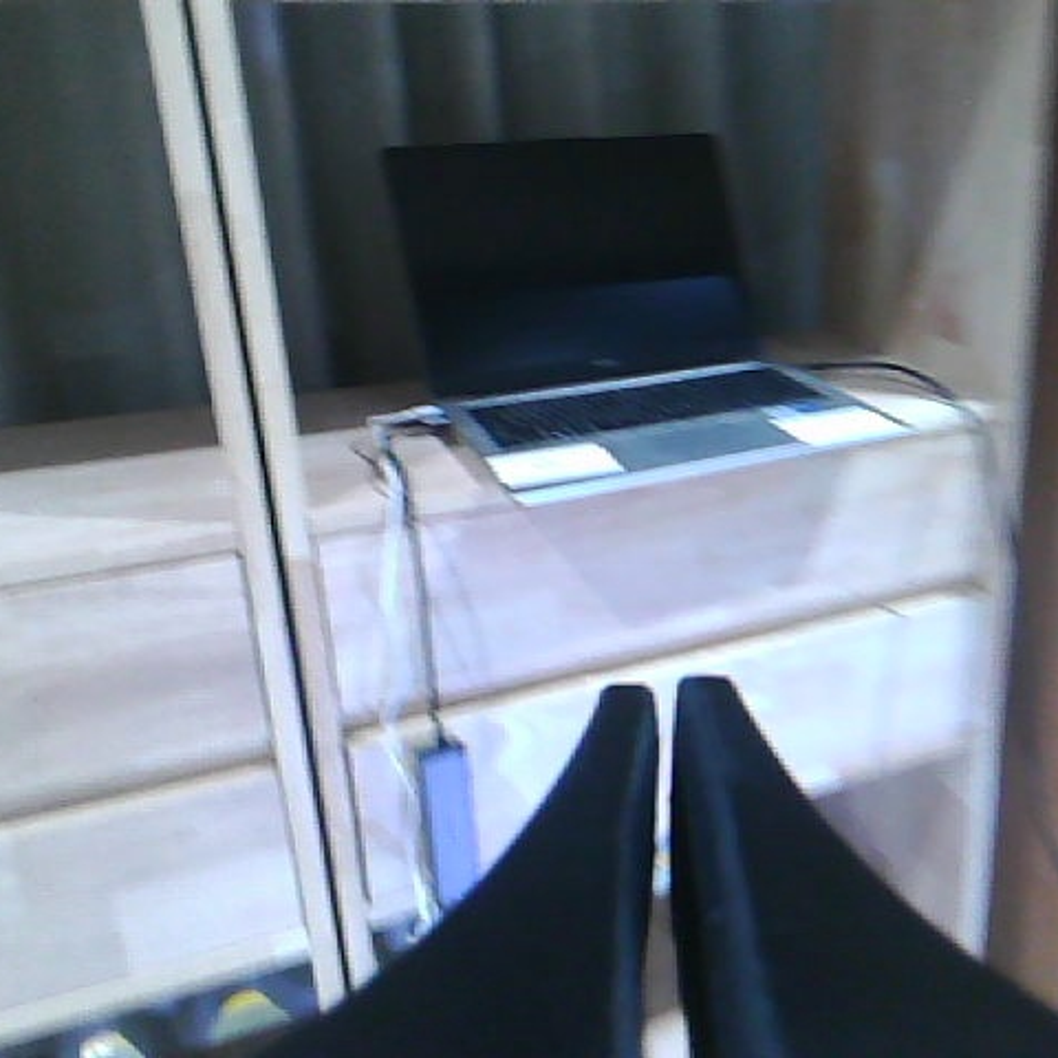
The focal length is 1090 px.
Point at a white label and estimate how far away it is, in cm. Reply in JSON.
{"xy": [569, 461], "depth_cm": 74.4}
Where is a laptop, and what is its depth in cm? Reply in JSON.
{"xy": [594, 362], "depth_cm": 92.9}
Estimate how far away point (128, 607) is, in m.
0.67
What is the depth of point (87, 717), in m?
0.68
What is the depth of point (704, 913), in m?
0.08
